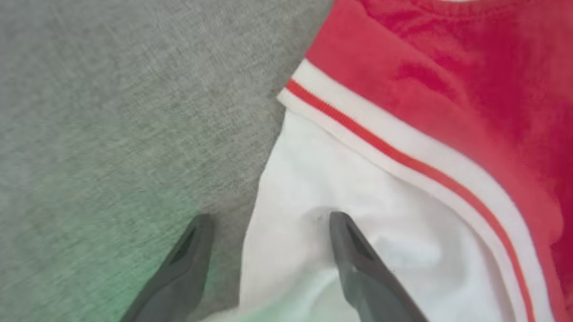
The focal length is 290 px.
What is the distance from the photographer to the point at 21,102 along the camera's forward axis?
11.3cm

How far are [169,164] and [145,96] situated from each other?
0.097ft

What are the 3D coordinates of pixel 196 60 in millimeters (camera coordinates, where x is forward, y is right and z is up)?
(121, -37, 42)

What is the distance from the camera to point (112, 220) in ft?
0.37

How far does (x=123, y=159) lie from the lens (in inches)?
4.49

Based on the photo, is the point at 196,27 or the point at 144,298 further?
the point at 196,27

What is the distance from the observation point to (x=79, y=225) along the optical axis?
110 mm

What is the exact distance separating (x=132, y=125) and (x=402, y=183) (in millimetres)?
106

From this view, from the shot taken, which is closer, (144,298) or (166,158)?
(144,298)

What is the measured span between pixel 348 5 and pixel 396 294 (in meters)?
0.11

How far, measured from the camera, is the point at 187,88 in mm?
119

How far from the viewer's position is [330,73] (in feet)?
0.38

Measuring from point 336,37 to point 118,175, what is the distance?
0.10 metres

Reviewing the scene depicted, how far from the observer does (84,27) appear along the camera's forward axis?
11.8cm

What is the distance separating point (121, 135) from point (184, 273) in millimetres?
70

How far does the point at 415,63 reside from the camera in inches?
4.37

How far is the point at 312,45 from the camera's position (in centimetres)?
11.9

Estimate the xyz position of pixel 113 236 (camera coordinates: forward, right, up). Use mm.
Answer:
(111, -68, -30)

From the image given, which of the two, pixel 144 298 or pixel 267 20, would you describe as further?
pixel 267 20

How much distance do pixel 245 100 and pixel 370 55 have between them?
0.173ft

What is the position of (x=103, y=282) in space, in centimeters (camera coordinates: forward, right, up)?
(10.9, -7.1, -4.8)
